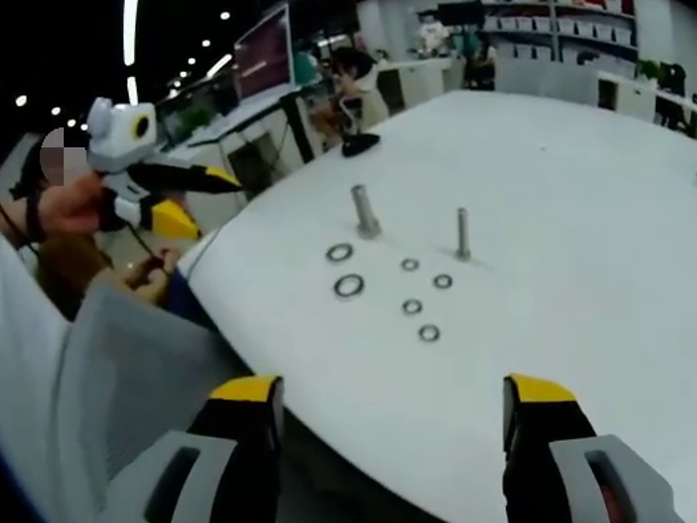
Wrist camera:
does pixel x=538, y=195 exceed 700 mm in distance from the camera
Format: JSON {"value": false}
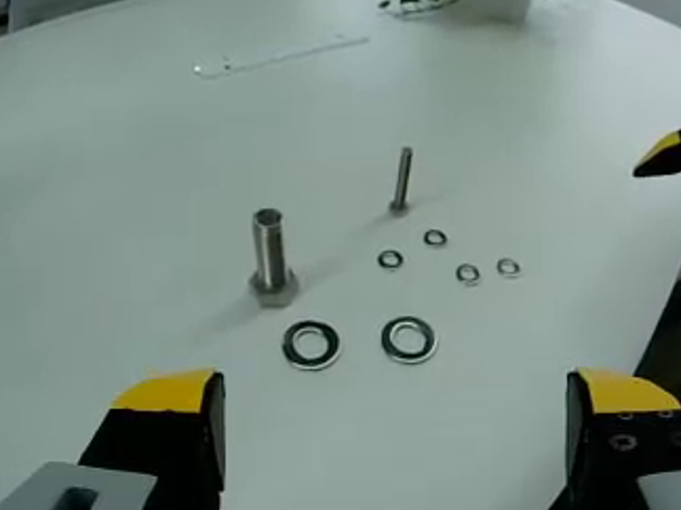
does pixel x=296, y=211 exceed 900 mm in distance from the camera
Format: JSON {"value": false}
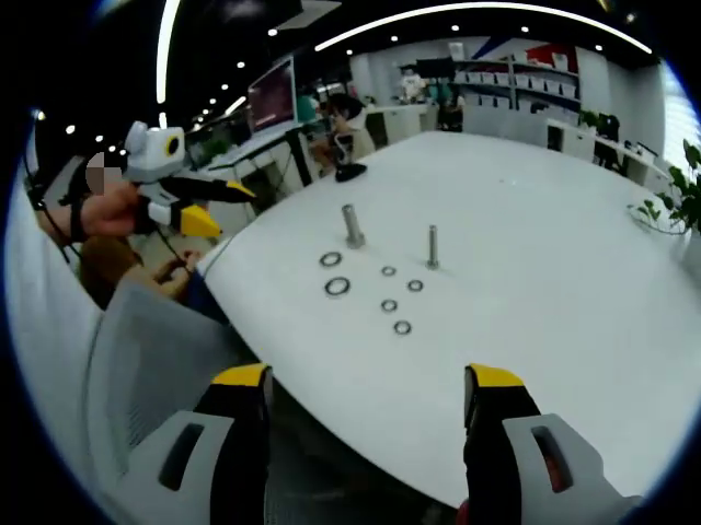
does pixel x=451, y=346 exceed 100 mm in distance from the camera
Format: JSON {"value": true}
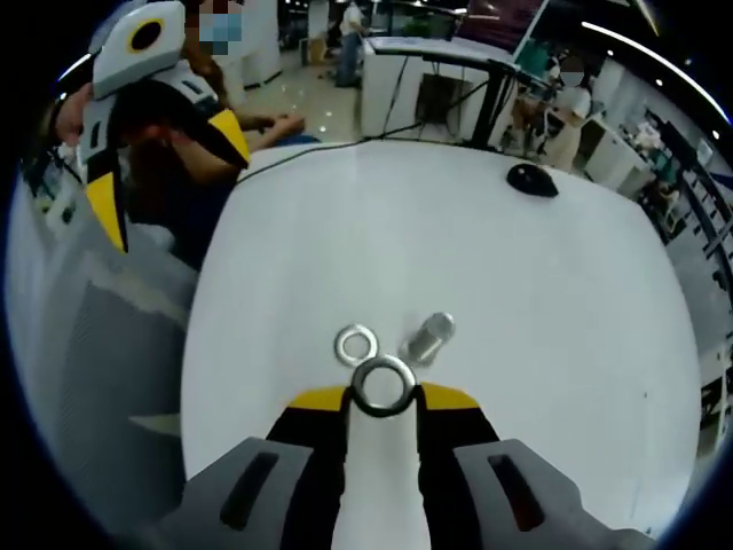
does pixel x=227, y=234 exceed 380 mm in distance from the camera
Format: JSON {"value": false}
